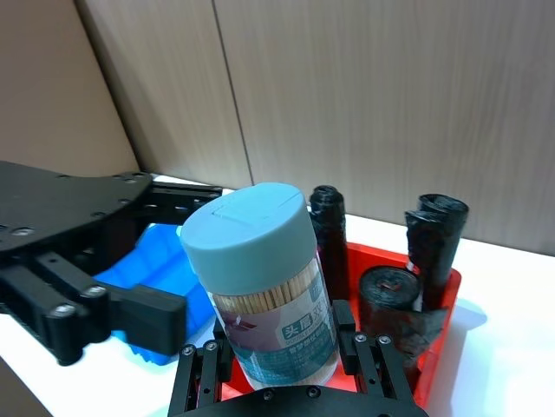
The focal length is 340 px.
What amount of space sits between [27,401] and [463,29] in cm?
111.9

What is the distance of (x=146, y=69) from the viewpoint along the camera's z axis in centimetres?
76.4

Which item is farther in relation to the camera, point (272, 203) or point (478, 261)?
point (478, 261)

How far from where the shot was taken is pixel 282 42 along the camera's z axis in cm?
54.3

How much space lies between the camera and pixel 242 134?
0.700 m

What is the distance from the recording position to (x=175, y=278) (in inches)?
22.19

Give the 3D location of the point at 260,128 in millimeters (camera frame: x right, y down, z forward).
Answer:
(-30, -157, 663)

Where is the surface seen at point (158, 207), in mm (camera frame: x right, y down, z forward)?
(-62, -1, 179)

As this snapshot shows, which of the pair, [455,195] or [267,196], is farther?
[455,195]

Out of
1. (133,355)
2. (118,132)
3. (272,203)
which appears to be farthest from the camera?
(118,132)

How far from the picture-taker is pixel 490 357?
36.3 cm

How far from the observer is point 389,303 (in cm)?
23.6

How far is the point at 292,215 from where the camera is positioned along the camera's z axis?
10.9 centimetres

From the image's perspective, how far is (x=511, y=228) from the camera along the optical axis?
482mm

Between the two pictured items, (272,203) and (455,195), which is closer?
(272,203)

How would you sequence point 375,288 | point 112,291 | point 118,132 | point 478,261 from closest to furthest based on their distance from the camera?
point 112,291 → point 375,288 → point 478,261 → point 118,132

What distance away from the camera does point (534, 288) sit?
1.402 ft

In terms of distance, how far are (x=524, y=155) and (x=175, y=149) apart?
71.8 cm

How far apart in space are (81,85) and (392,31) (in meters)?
0.712

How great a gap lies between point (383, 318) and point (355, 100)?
0.377m

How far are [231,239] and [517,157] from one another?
46.6cm

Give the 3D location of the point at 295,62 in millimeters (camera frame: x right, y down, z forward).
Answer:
(31, -236, 548)

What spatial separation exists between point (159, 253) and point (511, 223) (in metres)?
0.543
